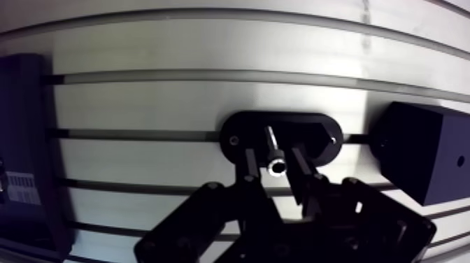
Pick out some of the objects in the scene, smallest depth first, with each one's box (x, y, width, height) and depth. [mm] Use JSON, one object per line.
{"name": "dark rectangular device", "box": [370, 102, 100, 103], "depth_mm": 168}
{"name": "silver metal bolt", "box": [265, 126, 22, 51], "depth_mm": 175}
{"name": "dark rectangular device", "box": [0, 55, 72, 207], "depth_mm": 232}

